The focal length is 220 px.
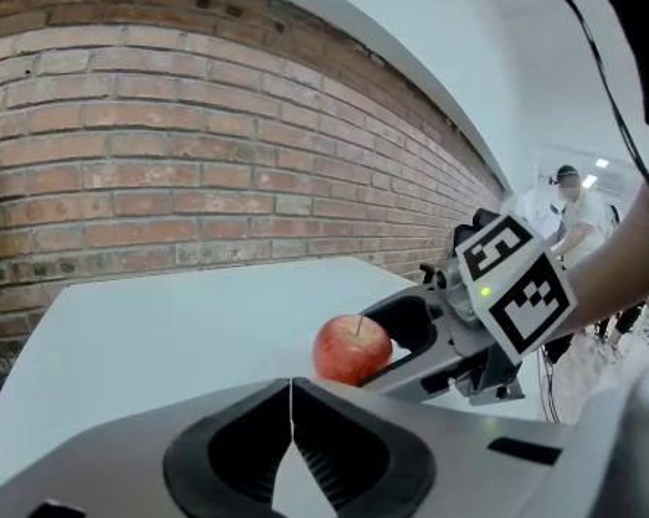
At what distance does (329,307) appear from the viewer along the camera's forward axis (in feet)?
1.336

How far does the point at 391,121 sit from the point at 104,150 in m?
0.858

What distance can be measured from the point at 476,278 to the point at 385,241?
796 millimetres

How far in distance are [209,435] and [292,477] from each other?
12.9 cm

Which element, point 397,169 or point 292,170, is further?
point 397,169

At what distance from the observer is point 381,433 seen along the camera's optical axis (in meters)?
0.059

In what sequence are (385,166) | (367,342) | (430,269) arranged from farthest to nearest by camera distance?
(430,269), (385,166), (367,342)

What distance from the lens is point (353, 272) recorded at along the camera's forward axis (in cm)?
62.5

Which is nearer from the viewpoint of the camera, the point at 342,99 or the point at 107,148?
the point at 107,148

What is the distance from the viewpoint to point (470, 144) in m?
1.318

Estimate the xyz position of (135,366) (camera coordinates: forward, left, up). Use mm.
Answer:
(175, 206, -117)

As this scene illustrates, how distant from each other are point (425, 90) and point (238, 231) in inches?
35.56

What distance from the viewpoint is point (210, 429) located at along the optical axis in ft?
0.178

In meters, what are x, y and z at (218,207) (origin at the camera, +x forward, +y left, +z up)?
(0.459, 0.236, 0.120)

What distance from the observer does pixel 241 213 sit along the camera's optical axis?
0.501m

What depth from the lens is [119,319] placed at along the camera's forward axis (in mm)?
239

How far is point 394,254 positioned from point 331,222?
1.420ft

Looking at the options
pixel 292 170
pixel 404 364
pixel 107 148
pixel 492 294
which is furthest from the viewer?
pixel 292 170

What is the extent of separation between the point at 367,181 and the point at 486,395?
27.89 inches

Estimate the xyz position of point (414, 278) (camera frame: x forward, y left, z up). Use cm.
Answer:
(122.2, -51.0, -10.2)

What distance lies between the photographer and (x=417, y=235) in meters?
1.102

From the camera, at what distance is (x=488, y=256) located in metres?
0.146

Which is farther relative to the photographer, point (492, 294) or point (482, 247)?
point (482, 247)
